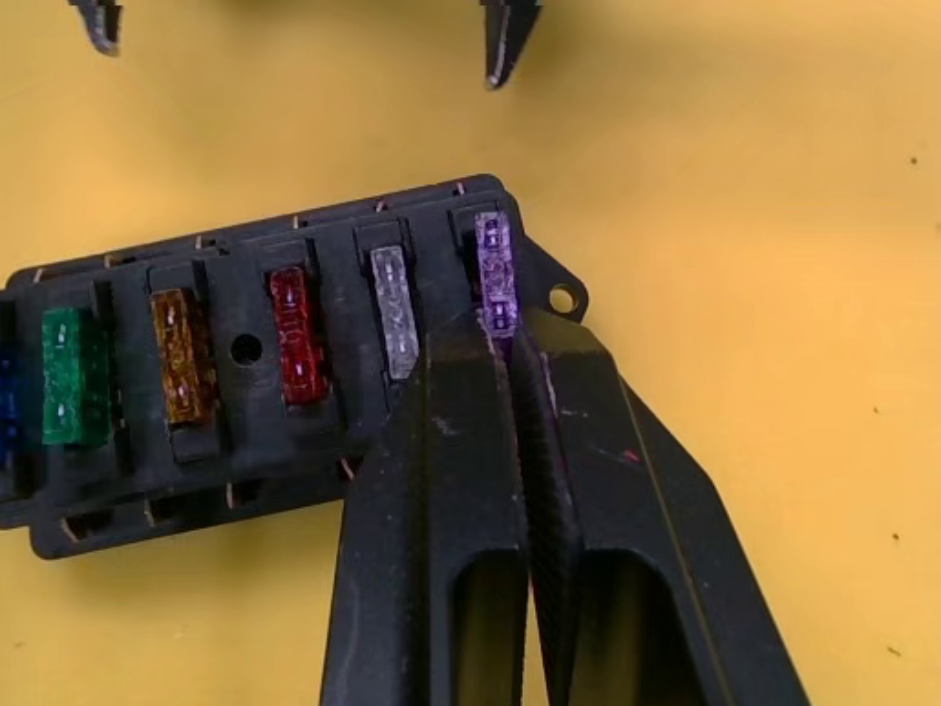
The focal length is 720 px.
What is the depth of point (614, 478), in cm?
6.4
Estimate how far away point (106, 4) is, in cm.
13.1
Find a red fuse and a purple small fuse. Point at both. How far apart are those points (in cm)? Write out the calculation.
Red fuse: pixel (304, 383), depth ≈ 11.8 cm
Purple small fuse: pixel (496, 258), depth ≈ 11.0 cm
Offset in the image plane ≈ 3.7 cm
Depth offset = 11.8 - 11.0 = 0.8 cm
Straight-line distance = √(offset in the image plane² + depth offset²) = √(3.7² + 0.8²) = 3.8 cm
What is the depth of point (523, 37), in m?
0.138
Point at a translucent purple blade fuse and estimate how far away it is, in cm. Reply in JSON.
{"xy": [402, 346], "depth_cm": 11.9}
